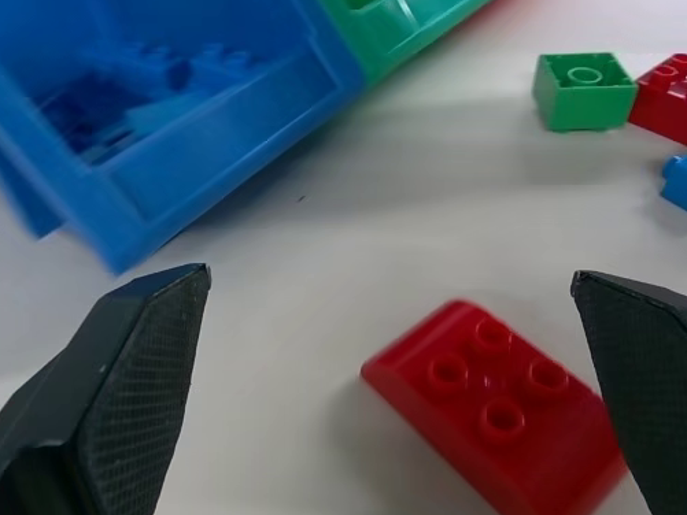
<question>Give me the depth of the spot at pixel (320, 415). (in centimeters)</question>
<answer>14.0</answer>
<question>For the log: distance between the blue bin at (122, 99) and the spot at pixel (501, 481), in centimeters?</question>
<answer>23.2</answer>
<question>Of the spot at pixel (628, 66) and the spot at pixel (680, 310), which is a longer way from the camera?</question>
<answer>spot at pixel (628, 66)</answer>
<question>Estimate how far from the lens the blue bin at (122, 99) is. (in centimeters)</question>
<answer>25.5</answer>
